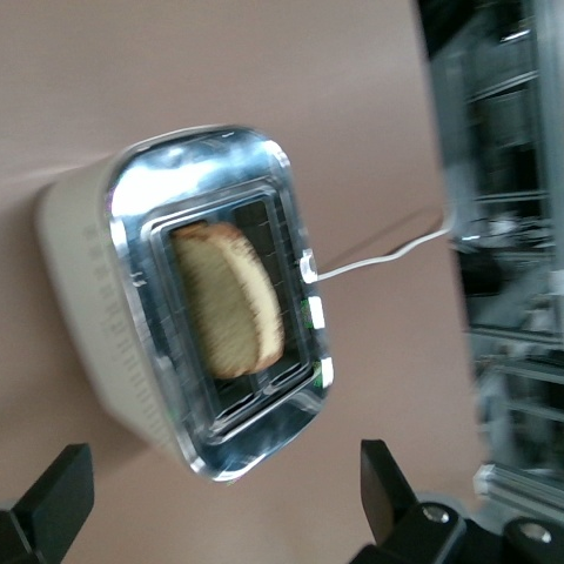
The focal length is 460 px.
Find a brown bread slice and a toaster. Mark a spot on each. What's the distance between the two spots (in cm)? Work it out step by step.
Brown bread slice: at (232, 300), depth: about 29.3 cm
Toaster: at (114, 340), depth: about 32.8 cm
Difference across the image: about 9.2 cm
Depth difference = 32.8 - 29.3 = 3.5 cm
Distance = sqrt(difference across the image^2 + depth difference^2) = sqrt(9.2^2 + 3.5^2) = 9.8 cm
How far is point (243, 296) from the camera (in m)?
0.29
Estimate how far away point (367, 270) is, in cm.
70.0
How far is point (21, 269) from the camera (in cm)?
39.6
